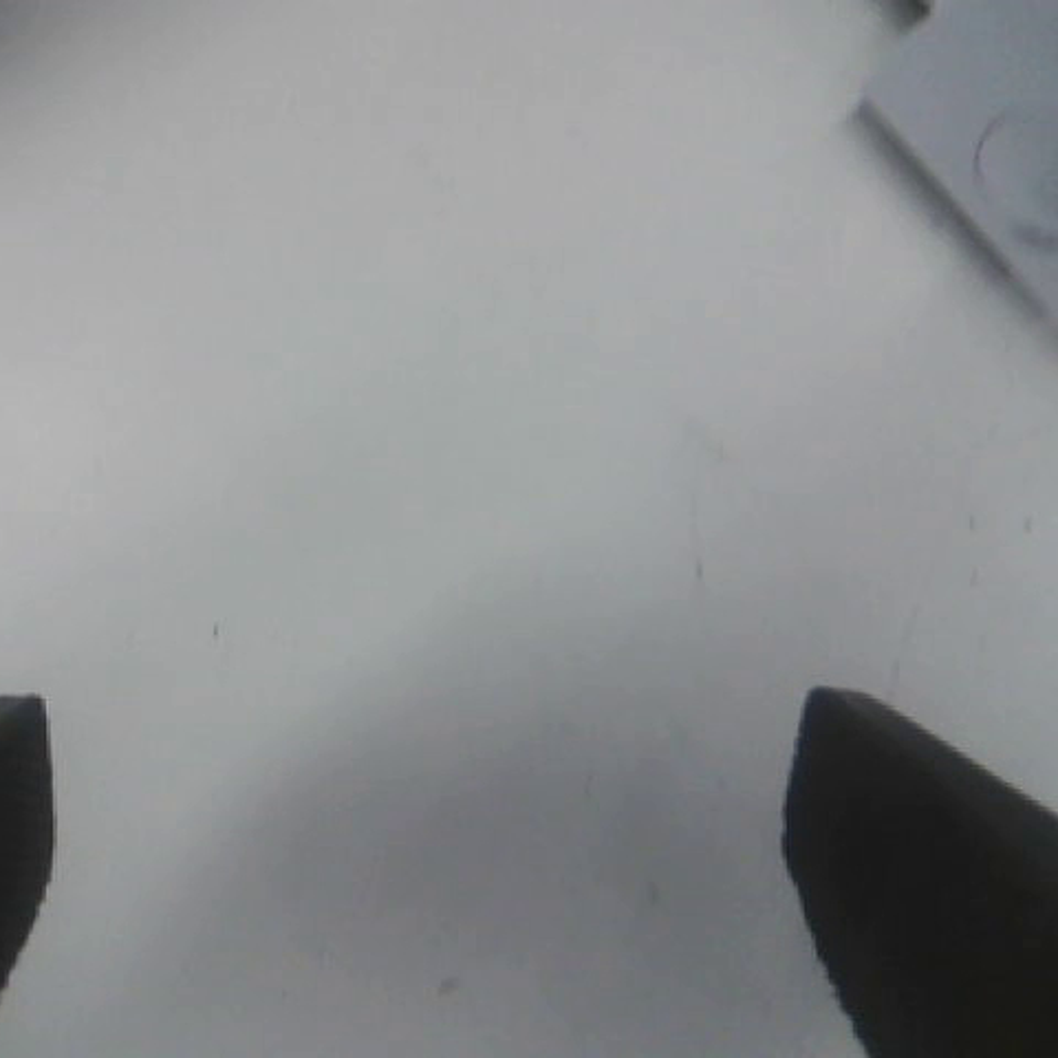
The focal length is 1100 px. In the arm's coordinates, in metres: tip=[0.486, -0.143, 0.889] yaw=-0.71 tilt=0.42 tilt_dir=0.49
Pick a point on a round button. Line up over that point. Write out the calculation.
Round button: at (1052, 175)
Going straight down, the gripper lands at: (312, 633)
Error right in the picture ≈ 0.168 m
Error up in the picture ≈ 0.108 m
Picture right, in the arm's axes = (cos(yaw), sin(yaw)) = (cos(-0.71), sin(-0.71)) = (0.758, -0.652)
Picture up, in the arm's axes = (-sin(yaw), cos(yaw)) = (0.652, 0.758)
Move = error right * picture right + error up * picture up = 0.168 * (0.758, -0.652) + 0.108 * (0.652, 0.758) = (0.198, -0.028) m
Target = tip + move = (0.486, -0.143) + (0.198, -0.028) = (0.684, -0.171) m
Length of the move = sqrt(0.198^2 + (-0.028)^2) = 0.200 m
Lined up before the move (within 0.02 m)? 0.200 >= 0.02, so no
